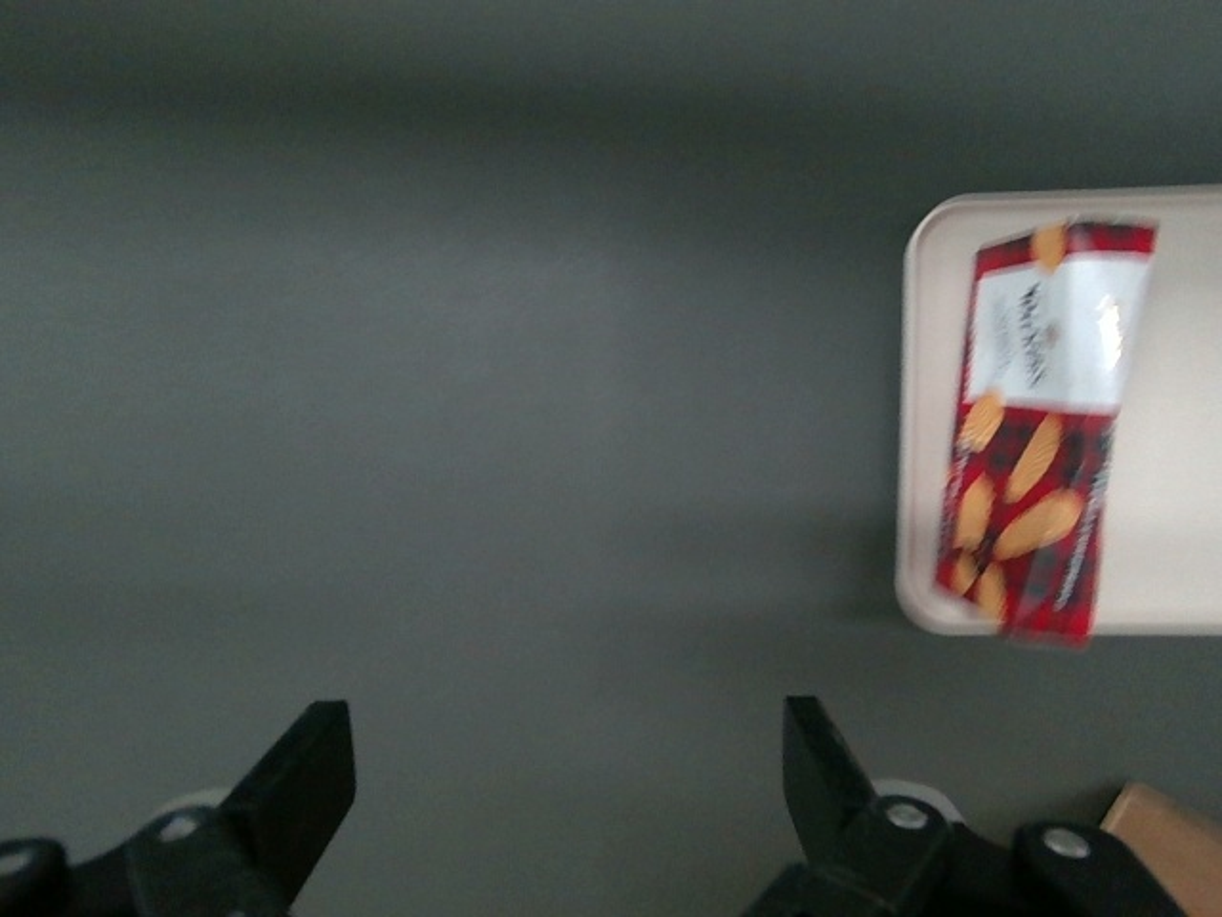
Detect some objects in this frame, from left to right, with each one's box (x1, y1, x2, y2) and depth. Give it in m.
- white plastic tray: [895, 185, 1222, 634]; 0.466 m
- red almond snack packet: [936, 220, 1155, 644]; 0.372 m
- brown cardboard box: [1102, 783, 1222, 917]; 0.437 m

